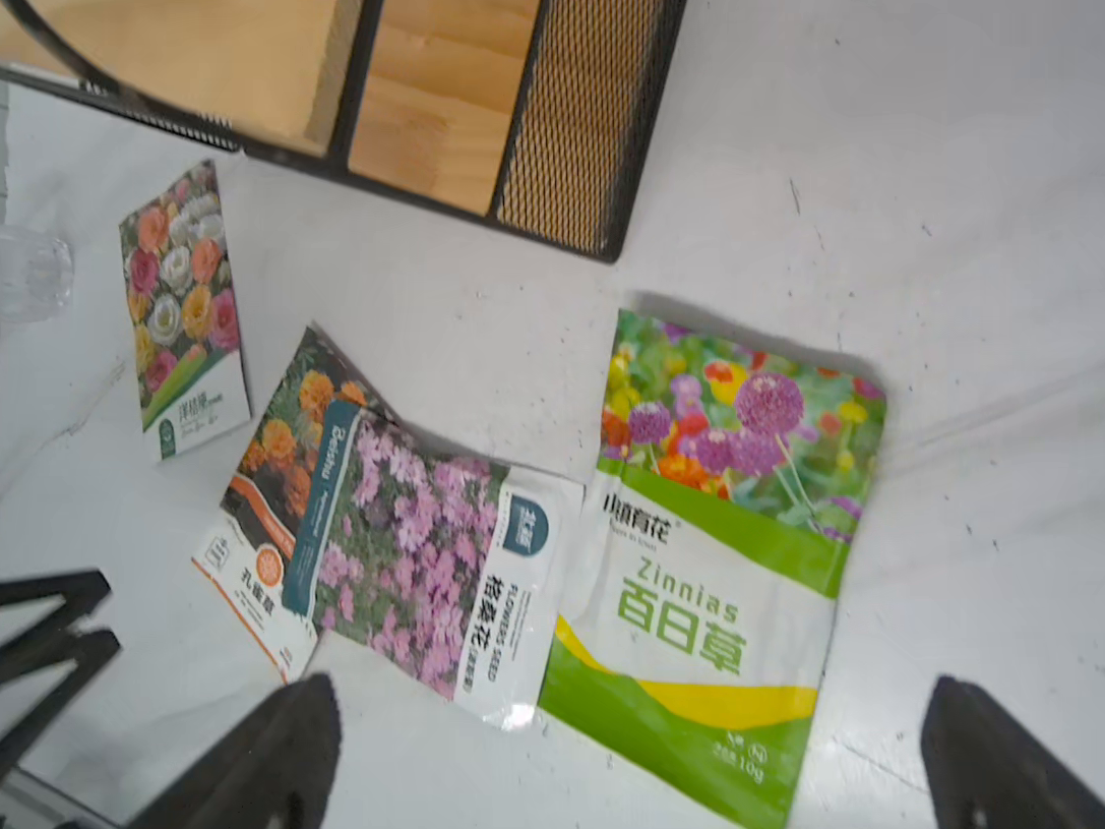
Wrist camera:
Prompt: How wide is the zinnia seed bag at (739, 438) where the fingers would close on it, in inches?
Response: Probably around 4.6 in.

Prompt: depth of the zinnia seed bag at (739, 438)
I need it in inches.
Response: 11.0 in.

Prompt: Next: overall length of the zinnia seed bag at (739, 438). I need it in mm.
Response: Roughly 175 mm.

